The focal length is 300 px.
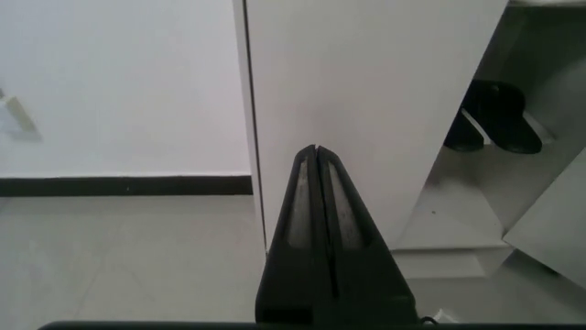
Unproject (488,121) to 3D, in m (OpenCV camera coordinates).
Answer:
(0.357, -0.084, 0.542)

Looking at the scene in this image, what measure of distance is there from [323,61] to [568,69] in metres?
0.469

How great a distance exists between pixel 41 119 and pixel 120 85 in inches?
9.31

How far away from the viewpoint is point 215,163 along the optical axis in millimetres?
820

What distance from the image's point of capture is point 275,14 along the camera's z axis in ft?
0.929

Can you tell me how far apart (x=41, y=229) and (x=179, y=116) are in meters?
0.504

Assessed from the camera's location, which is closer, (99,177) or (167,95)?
(167,95)

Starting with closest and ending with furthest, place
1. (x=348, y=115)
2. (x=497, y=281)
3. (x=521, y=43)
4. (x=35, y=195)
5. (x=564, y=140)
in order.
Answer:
(x=348, y=115), (x=564, y=140), (x=521, y=43), (x=497, y=281), (x=35, y=195)

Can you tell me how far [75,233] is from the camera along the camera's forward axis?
2.609 ft

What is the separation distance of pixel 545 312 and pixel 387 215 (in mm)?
508

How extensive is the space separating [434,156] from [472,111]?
0.752 ft

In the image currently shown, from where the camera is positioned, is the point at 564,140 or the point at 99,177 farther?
the point at 99,177

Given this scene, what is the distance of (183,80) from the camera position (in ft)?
2.139

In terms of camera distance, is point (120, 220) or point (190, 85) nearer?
point (190, 85)

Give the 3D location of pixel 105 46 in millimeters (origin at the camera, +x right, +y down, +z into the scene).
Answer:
(-372, -243, 602)

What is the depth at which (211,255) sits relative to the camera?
757 millimetres

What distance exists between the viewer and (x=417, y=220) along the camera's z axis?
66.5 cm

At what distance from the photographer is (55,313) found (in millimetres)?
656

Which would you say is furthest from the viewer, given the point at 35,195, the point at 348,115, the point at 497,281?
the point at 35,195

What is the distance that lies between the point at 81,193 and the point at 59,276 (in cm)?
24.6

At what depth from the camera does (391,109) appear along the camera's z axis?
0.367 meters

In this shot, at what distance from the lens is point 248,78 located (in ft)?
1.049

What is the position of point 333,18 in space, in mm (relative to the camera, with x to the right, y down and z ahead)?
(41, -144, 290)
